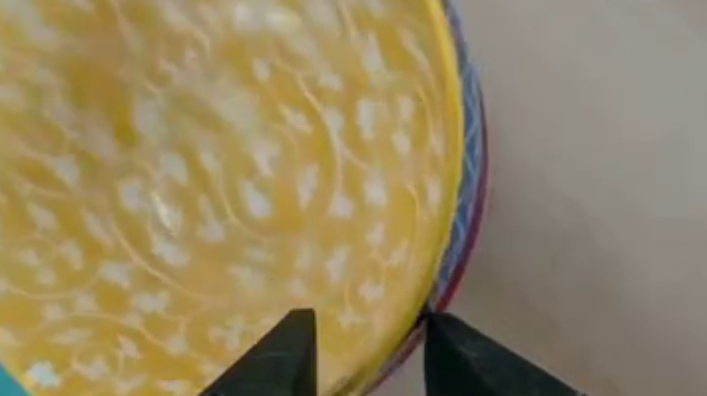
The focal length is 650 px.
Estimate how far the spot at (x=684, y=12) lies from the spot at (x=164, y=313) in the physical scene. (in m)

0.15 m.

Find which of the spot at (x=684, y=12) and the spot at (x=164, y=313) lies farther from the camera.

The spot at (x=684, y=12).

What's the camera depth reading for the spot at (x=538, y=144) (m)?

0.18 m.

